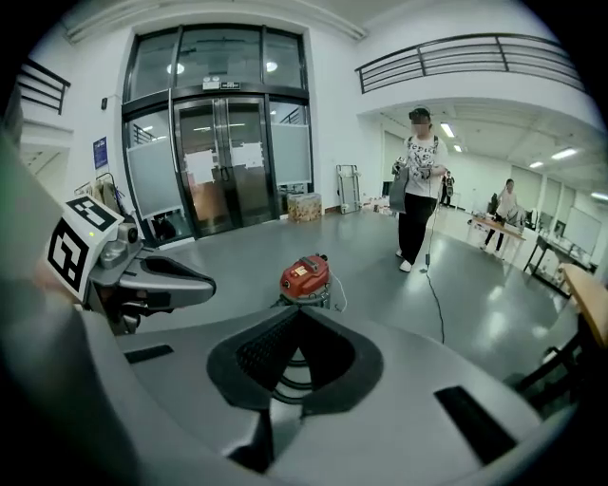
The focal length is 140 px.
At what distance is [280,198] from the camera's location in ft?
9.612

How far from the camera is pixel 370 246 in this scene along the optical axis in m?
1.815

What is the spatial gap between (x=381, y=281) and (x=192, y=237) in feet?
9.766

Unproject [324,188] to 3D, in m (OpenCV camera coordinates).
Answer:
(0.520, -1.052, 2.984)

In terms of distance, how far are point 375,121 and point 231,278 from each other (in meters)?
4.742

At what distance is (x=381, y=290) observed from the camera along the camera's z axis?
1.110 metres

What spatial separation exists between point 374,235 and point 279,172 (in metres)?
2.125

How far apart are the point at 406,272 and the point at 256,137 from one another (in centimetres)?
304.9

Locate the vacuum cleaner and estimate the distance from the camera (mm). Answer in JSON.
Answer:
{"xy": [307, 276], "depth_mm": 741}

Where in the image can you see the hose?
(288, 369)

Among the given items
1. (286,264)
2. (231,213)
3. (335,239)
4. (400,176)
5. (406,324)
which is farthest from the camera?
(231,213)

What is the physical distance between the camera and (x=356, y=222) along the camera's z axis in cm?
264.5

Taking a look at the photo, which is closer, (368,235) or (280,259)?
(280,259)

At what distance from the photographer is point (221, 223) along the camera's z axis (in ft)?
8.306

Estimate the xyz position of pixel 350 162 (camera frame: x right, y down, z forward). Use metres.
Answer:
(1.160, -1.735, 3.038)

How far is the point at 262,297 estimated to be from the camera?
115.8 centimetres

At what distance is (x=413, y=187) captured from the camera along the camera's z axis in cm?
112.8

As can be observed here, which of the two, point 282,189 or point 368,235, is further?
point 282,189

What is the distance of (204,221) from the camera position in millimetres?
2358
